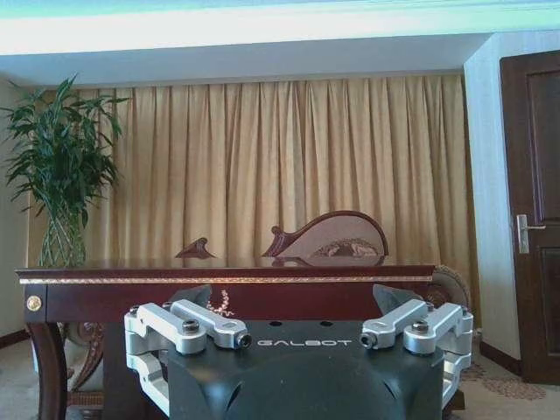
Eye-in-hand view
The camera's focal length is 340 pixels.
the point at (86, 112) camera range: 2.611 meters.
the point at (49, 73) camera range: 2.834 meters.
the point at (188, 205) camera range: 3.158 meters.
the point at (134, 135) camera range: 3.225 meters.
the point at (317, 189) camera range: 3.130 meters.
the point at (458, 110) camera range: 3.122 meters.
